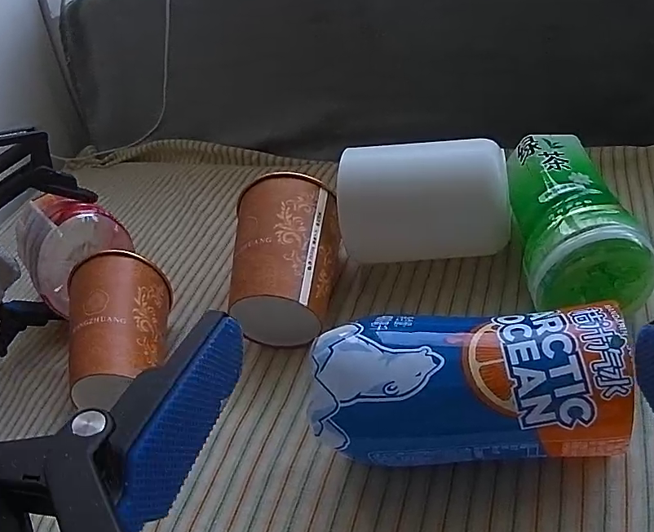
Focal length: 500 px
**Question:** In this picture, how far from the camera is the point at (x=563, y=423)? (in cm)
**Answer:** The range from the camera to the point at (x=563, y=423) is 15.8cm.

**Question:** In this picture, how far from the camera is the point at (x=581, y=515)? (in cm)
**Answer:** The range from the camera to the point at (x=581, y=515) is 16.8cm.

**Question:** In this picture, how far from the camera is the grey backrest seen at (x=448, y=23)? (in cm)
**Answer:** The range from the camera to the grey backrest seen at (x=448, y=23) is 37.2cm.

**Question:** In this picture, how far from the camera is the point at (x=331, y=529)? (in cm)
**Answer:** The range from the camera to the point at (x=331, y=529) is 20.0cm.

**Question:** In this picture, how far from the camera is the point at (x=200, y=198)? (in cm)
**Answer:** The range from the camera to the point at (x=200, y=198) is 44.7cm.

